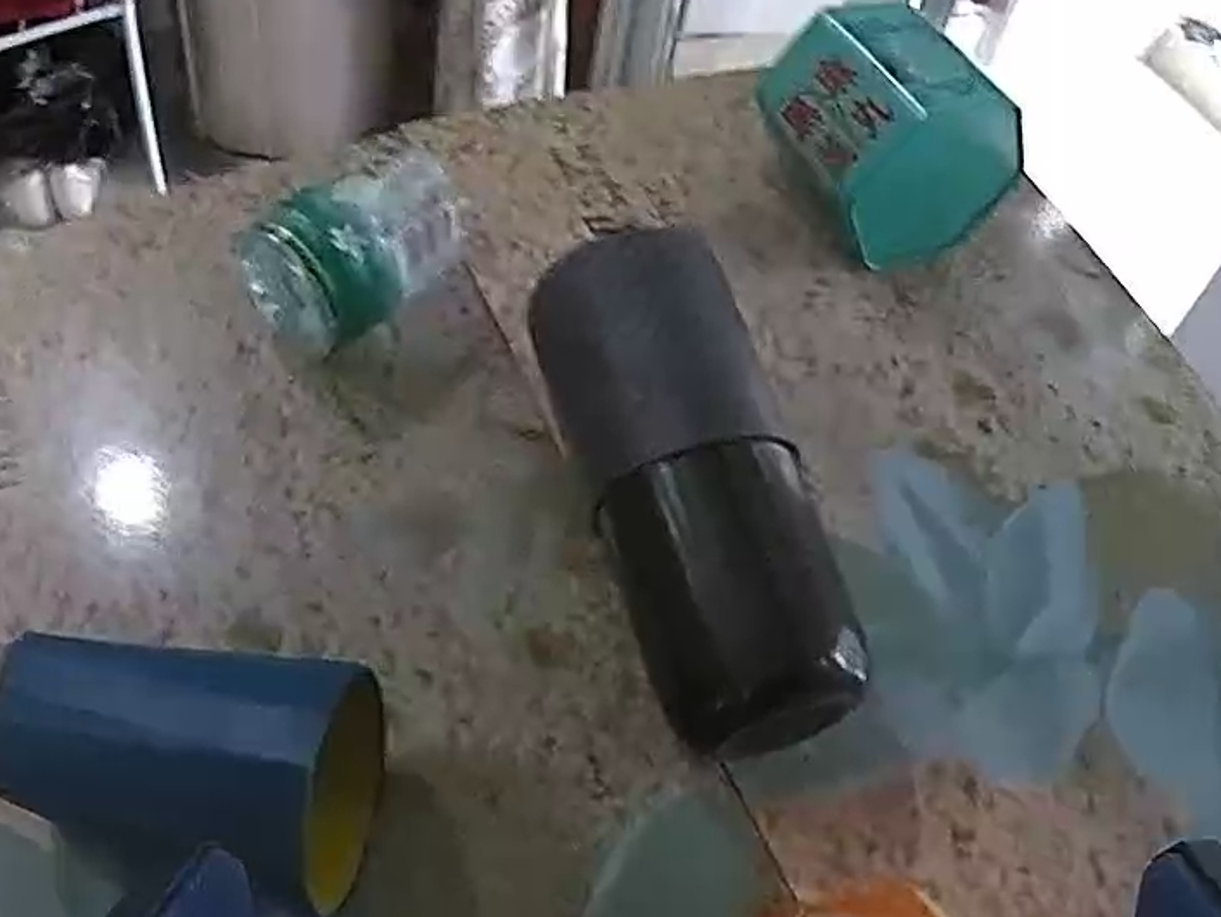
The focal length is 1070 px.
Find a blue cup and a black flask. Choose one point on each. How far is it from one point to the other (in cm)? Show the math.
Blue cup: pixel (170, 750), depth ≈ 24.9 cm
Black flask: pixel (708, 514), depth ≈ 31.8 cm
Difference across the image ≈ 15.4 cm
Depth difference = 31.8 − 24.9 = 6.9 cm
Straight-line distance = √(difference across the image² + depth difference²) = √(15.4² + 6.9²) = 16.9 cm
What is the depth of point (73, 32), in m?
1.174
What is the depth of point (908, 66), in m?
0.421
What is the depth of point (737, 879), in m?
0.327
